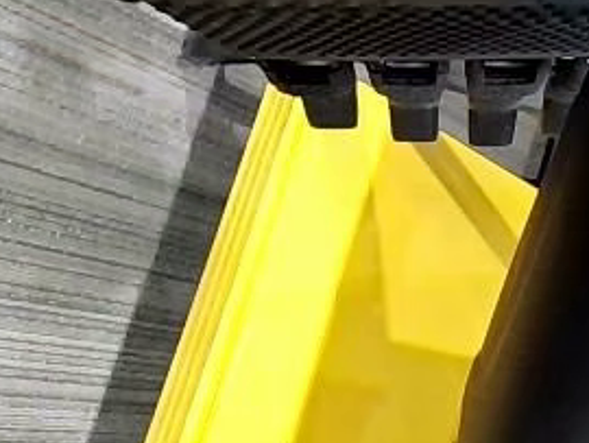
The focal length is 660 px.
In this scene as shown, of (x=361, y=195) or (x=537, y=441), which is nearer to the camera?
(x=537, y=441)

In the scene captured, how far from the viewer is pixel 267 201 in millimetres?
488

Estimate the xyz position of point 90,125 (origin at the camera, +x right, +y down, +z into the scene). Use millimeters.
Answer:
(-156, -78, 581)

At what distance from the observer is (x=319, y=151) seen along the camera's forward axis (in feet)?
1.63

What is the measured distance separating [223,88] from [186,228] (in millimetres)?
130

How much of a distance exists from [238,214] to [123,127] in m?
0.15

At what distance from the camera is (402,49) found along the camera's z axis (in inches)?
3.39

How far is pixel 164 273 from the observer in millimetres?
632

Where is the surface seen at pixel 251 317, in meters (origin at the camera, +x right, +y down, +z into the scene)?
(-0.027, 0.067, 0.493)

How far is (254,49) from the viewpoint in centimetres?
8.7

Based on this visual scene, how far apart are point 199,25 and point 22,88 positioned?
1.696 feet

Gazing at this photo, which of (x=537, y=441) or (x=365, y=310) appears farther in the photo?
(x=365, y=310)

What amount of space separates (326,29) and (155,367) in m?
0.60

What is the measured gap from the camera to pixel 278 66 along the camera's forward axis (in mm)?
113

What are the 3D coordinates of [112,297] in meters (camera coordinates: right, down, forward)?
(-0.146, 0.063, 0.616)

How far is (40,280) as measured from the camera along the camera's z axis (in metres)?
0.59

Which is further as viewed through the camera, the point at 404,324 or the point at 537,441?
the point at 404,324

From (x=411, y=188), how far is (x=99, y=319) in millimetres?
282

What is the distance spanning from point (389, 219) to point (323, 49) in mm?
456

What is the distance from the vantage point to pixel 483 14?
6.9cm

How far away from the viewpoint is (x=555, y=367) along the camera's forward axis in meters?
0.08
